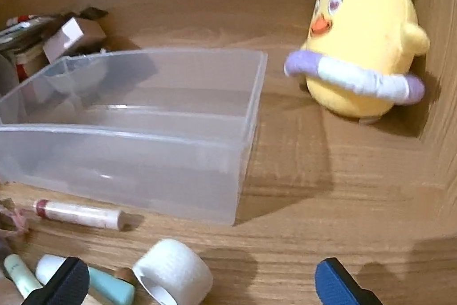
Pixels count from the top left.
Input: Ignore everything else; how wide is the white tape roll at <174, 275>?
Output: 3.7 centimetres wide.
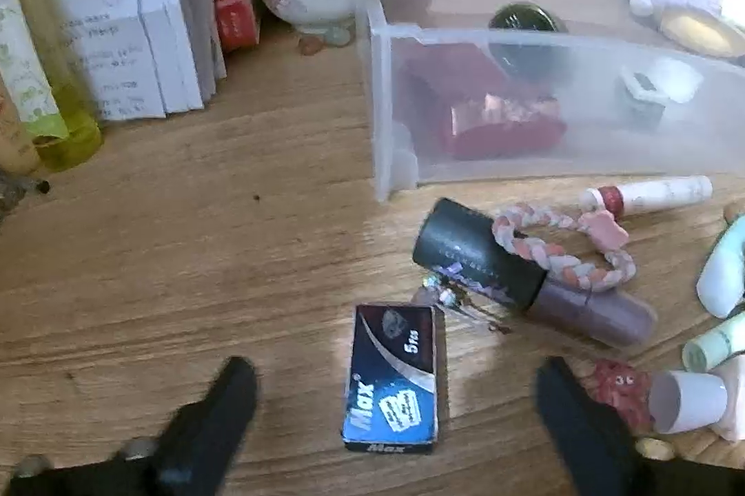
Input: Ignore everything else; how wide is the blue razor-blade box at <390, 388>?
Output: 2.6 centimetres wide.
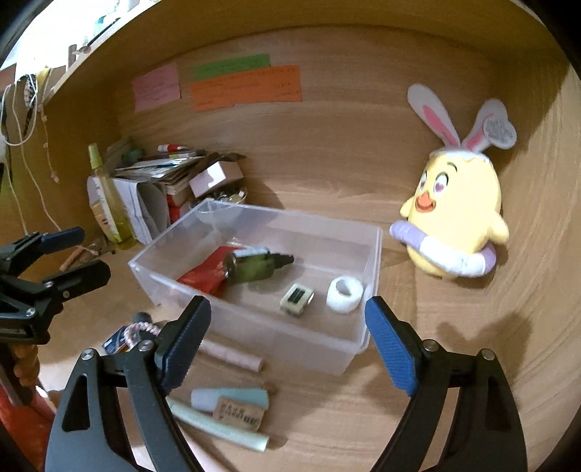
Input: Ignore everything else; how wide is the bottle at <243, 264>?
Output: 3.9 centimetres wide.
